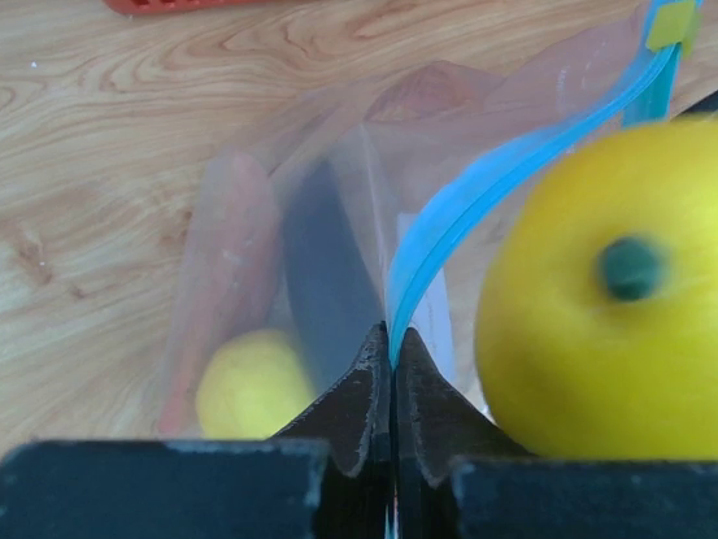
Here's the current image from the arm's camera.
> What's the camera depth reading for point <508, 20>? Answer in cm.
37.5cm
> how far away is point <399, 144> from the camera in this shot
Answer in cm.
36.0cm
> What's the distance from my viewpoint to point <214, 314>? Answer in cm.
34.6cm
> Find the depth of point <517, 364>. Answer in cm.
7.1cm
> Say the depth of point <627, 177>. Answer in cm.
6.9cm
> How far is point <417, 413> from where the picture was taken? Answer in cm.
8.9cm
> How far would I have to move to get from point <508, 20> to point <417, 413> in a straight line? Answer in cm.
35.7cm
